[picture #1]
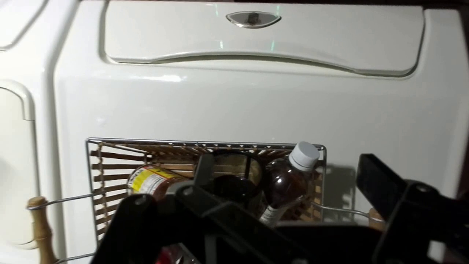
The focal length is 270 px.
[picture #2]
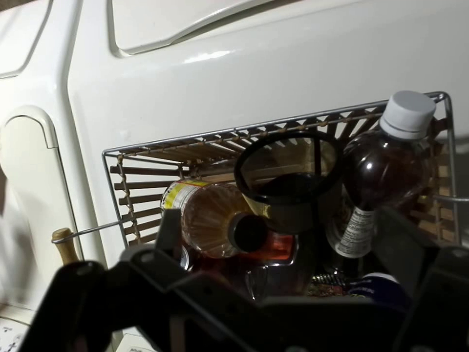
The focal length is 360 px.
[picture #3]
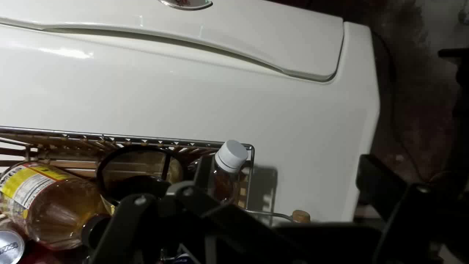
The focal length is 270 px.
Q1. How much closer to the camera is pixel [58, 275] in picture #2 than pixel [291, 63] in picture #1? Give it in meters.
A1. 0.333

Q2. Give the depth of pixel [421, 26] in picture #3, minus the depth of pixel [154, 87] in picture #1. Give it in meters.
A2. 0.839

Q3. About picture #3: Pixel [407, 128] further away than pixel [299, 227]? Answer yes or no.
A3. yes

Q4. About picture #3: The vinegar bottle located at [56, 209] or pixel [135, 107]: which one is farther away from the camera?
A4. pixel [135, 107]

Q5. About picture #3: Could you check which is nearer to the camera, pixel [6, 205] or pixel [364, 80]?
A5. pixel [6, 205]

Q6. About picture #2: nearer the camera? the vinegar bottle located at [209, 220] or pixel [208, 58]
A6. vinegar bottle located at [209, 220]

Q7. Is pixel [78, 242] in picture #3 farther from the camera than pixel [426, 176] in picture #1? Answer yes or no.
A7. no

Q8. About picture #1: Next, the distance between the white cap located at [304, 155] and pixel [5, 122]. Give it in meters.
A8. 0.532

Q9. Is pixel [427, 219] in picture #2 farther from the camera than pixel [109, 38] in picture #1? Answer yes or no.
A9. no

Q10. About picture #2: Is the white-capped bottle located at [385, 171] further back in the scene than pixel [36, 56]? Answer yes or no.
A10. no

